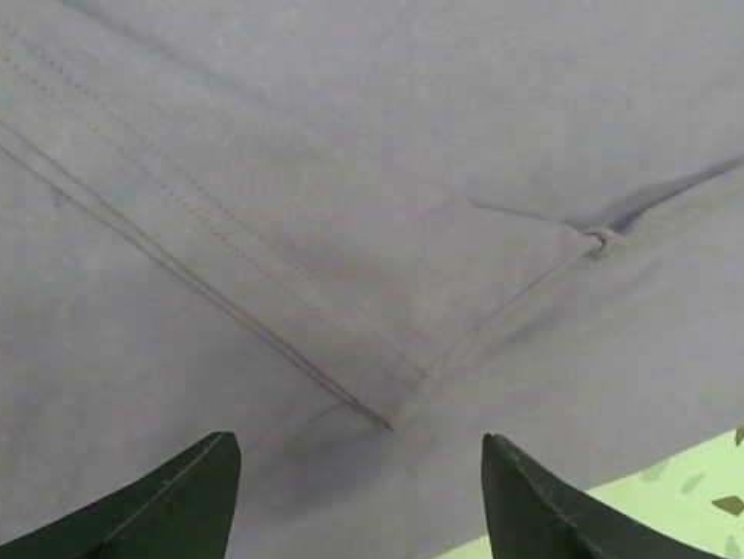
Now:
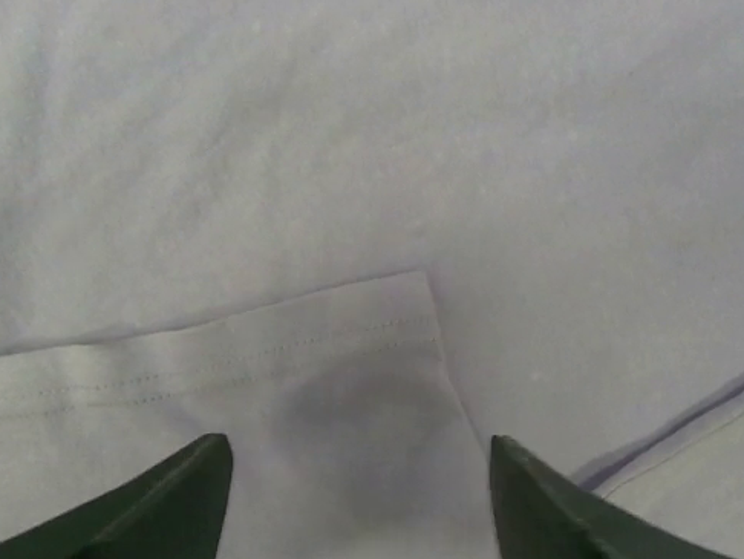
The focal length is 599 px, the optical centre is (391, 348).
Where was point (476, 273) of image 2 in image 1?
out of view
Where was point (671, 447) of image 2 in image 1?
[707, 188]
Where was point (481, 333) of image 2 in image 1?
[593, 27]
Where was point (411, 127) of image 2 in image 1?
out of view
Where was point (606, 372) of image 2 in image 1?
[678, 102]
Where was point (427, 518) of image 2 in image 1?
[506, 193]
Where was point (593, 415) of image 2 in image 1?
[659, 138]
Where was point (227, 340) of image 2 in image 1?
out of view
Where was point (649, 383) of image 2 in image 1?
[705, 124]
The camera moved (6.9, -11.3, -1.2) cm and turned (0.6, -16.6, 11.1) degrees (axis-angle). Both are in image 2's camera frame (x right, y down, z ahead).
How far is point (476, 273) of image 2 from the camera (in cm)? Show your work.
Match in image 1: out of view, so can't triangulate
Estimated depth ≈ 17.8 cm
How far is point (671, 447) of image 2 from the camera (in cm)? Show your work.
Match in image 1: (707, 188)
Lens distortion: small
Without the rotation = (707, 188) rotated by (-0.6, 16.6, -11.1) degrees = (925, 70)
Parallax in y = 70 − 447 = -377 px
Pixels from centre = 70 − 348 = -278 px
Depth = (focal length × move down − pixels from centre × move ahead) / parallax = (599 × (-11.3) − (-278) × (-1.2)) / (-377) = (-6768.7 − 333.6) / (-377) = -7102.3 / (-377) = 18.8 cm
